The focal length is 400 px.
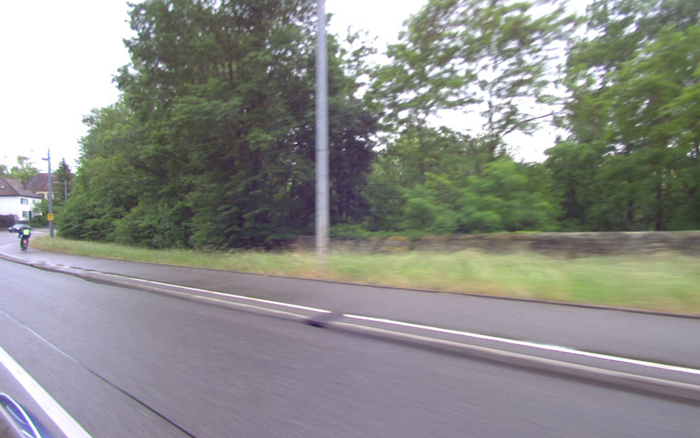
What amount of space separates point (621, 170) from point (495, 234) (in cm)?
973

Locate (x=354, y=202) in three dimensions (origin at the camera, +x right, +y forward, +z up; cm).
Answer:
(23, 2282, 90)

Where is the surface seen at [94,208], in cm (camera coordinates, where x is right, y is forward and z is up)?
(-2359, 3697, 92)

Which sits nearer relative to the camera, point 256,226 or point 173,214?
point 256,226

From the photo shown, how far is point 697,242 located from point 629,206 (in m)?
20.8

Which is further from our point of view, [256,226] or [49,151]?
[49,151]

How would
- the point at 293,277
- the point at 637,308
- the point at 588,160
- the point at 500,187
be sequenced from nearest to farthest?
the point at 637,308 < the point at 293,277 < the point at 500,187 < the point at 588,160

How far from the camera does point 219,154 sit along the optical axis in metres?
19.1

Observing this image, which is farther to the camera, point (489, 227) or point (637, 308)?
point (489, 227)

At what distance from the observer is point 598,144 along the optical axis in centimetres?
2330

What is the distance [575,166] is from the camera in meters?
26.6

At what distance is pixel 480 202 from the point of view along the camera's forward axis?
13331mm

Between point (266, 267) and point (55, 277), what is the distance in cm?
855

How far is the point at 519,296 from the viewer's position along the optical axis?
7269mm

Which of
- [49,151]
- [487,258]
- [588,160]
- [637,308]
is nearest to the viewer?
[637,308]

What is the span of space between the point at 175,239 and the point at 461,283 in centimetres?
2064

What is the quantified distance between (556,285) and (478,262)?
8.32 ft

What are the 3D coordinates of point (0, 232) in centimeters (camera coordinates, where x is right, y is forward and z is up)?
(-6699, 7659, -245)

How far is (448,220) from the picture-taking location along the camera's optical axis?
557 inches

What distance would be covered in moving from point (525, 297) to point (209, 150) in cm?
1425

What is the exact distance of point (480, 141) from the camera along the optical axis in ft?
55.7

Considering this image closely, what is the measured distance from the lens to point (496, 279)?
27.1ft

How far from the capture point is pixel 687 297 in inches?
241
